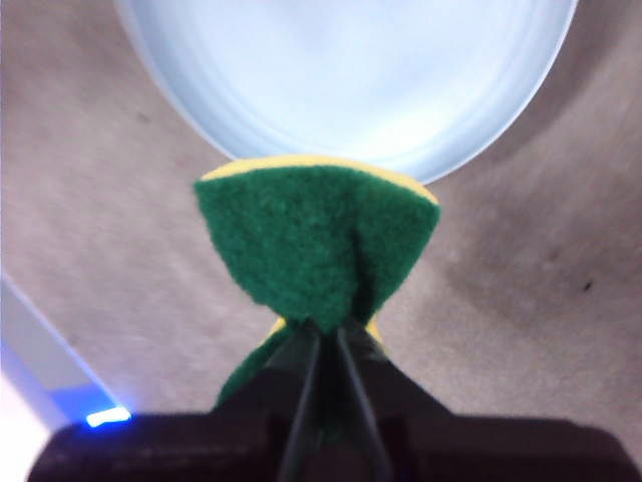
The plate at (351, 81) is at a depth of 28.6 cm.
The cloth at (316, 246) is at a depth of 12.4 cm.
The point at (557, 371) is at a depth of 25.8 cm.
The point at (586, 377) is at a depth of 25.5 cm.
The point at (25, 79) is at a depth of 33.4 cm.
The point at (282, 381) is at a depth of 9.1 cm.
